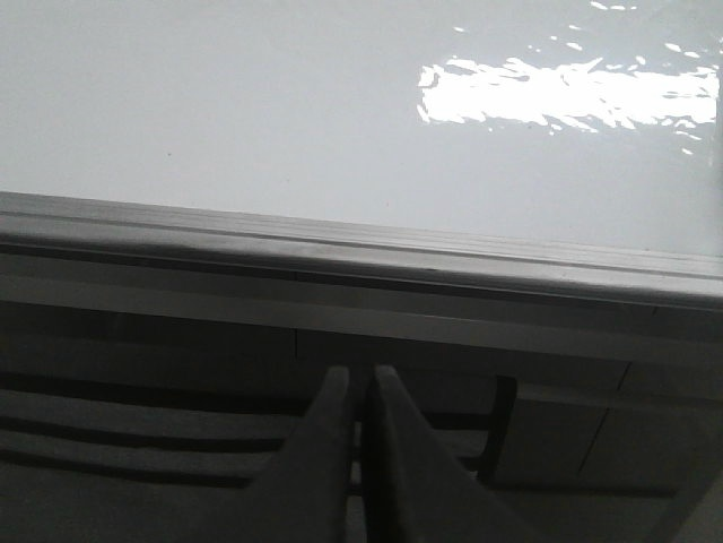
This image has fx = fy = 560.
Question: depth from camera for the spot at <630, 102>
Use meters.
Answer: 0.251 m

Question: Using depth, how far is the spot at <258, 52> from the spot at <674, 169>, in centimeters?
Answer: 19.4 cm

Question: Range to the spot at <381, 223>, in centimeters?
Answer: 24.6 cm

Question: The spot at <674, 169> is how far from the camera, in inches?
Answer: 9.6 in

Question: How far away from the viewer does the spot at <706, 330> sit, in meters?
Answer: 0.248 m

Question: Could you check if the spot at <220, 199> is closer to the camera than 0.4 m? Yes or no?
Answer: yes

